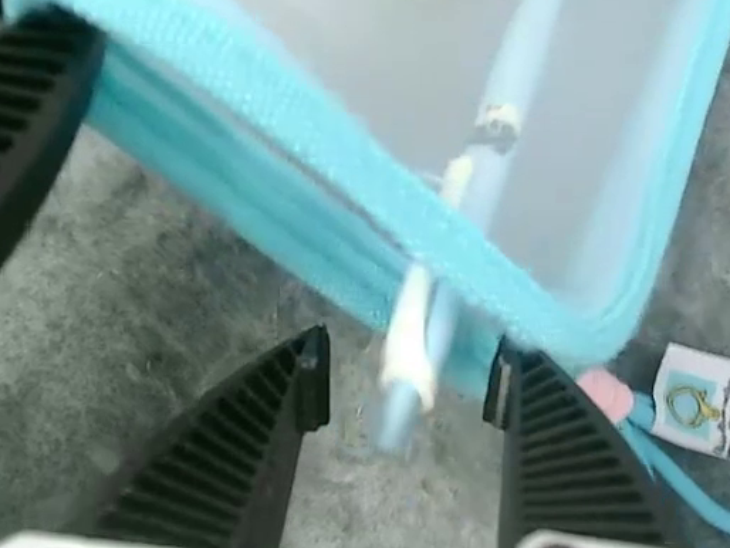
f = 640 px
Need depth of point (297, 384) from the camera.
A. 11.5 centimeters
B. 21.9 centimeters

A. 11.5 centimeters

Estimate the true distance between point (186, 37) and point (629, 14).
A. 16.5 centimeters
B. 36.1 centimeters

A. 16.5 centimeters

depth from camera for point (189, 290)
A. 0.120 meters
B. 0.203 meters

B. 0.203 meters

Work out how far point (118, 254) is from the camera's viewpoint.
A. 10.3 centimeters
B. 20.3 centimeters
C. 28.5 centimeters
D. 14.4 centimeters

B. 20.3 centimeters

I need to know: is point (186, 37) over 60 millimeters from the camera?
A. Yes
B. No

A. Yes

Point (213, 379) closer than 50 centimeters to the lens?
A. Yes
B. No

A. Yes

